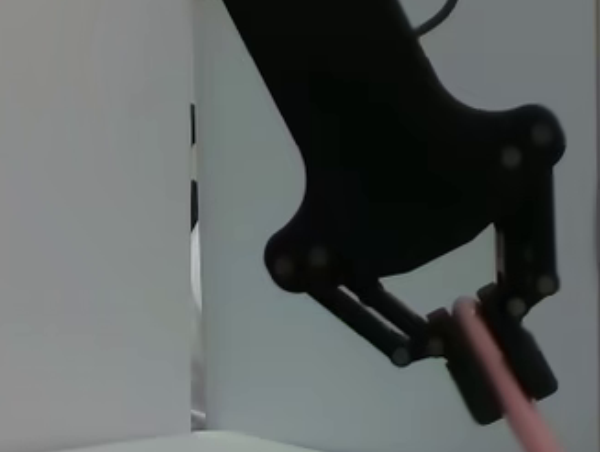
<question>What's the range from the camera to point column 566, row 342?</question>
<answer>It's roughly 72 centimetres from the lens.</answer>
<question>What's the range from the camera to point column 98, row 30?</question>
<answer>It's roughly 94 centimetres from the lens.</answer>
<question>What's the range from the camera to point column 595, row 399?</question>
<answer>It's roughly 71 centimetres from the lens.</answer>
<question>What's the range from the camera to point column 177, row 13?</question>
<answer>It's roughly 99 centimetres from the lens.</answer>
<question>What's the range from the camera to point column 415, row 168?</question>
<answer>It's roughly 32 centimetres from the lens.</answer>
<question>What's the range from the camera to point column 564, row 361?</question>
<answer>It's roughly 73 centimetres from the lens.</answer>
